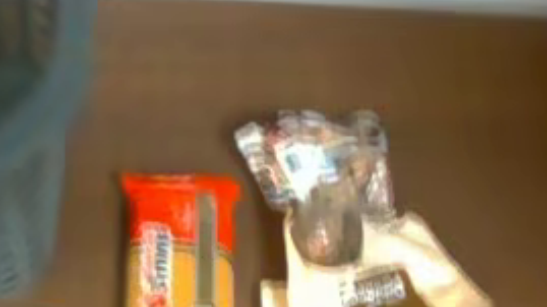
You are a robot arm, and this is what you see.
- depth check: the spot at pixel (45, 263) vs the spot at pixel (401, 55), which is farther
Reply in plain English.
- Farther: the spot at pixel (401, 55)
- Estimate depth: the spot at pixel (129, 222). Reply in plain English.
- Looks like 54.9 centimeters.
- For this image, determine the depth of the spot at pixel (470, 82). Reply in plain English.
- Its depth is about 72.2 centimeters.
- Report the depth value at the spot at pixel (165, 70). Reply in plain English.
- That's 65.6 centimeters.
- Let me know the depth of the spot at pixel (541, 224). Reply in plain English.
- 64.2 centimeters or so.
